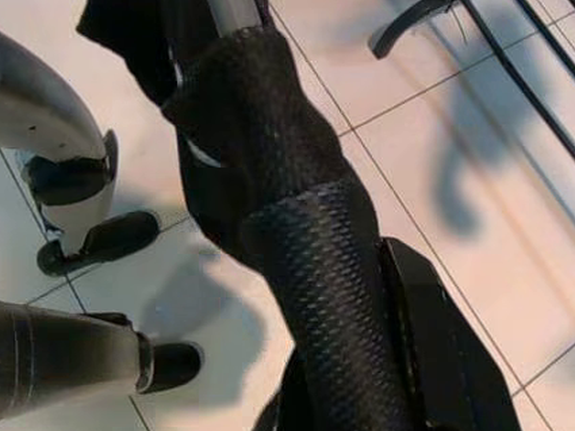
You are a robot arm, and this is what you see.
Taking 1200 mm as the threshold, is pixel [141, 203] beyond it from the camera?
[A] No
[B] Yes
A
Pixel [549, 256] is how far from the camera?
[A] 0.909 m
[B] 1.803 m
A
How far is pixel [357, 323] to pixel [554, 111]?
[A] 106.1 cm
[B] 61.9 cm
A
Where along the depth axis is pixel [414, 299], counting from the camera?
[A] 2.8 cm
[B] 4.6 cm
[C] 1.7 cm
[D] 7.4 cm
D
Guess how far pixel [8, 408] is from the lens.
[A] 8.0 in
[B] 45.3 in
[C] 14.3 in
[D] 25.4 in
C
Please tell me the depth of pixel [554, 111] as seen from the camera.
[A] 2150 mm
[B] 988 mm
B
